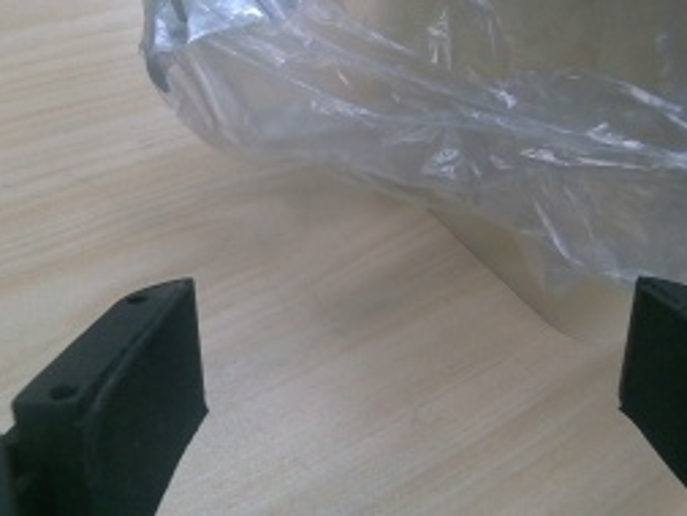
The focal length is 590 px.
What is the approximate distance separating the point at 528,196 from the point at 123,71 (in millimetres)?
187

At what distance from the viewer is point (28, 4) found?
25.9cm

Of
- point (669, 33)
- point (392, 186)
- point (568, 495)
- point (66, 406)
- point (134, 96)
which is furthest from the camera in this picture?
point (134, 96)

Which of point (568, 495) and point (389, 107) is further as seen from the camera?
point (568, 495)

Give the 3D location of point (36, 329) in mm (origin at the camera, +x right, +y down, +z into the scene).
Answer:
(-96, 23, 184)

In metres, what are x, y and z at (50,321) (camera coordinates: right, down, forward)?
(-0.093, 0.020, 0.186)

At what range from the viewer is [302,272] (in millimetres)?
207

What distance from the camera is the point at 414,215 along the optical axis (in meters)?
0.226

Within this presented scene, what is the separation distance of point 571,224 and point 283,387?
102mm

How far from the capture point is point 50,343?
0.599 feet

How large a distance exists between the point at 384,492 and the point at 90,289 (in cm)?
11.4

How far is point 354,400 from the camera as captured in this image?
18.6 centimetres

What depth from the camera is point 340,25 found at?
0.146 metres

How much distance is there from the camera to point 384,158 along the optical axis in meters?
0.133

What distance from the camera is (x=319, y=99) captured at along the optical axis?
0.135 m

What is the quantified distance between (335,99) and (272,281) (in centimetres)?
8.5

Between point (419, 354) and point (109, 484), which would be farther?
point (419, 354)

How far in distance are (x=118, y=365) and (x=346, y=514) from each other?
11.7 centimetres

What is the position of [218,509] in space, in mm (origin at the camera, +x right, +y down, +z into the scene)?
(-35, 71, 164)

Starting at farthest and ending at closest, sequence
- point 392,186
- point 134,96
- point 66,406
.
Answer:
point 134,96, point 392,186, point 66,406

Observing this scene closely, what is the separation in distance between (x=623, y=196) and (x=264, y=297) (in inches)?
4.73

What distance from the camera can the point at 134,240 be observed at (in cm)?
20.5
